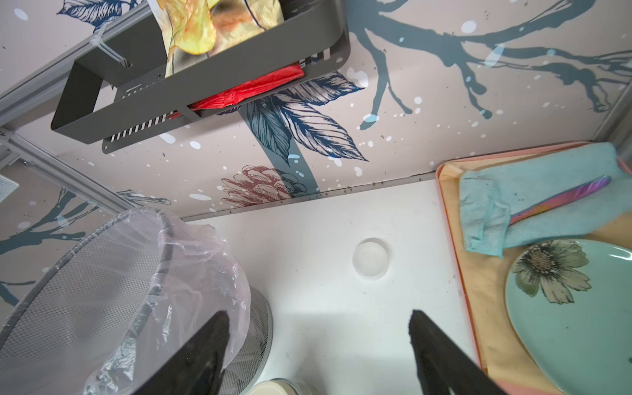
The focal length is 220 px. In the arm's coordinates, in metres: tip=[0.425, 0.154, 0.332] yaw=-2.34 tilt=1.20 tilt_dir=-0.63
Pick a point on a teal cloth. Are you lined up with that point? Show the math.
Teal cloth: at (499, 191)
Where the gripper would land if lowered vertically: (389, 378)
Offset right in the picture ~ 0.240 m
Offset up in the picture ~ 0.241 m
Picture right, in the arm's axes = (cos(yaw), sin(yaw)) = (cos(-2.34), sin(-2.34)) = (-0.696, -0.718)
Picture up, in the arm's axes = (-sin(yaw), cos(yaw)) = (0.718, -0.696)
Move = offset right * picture right + offset up * picture up = 0.240 * (-0.696, -0.718) + 0.241 * (0.718, -0.696) = (0.006, -0.340) m
Target = tip + move = (0.425, 0.154) + (0.006, -0.340) = (0.431, -0.186) m
Distance to move = sqrt(0.006**2 + (-0.340)**2) = 0.340 m
Lined up (within 0.02 m)? 0.340 >= 0.02, so no
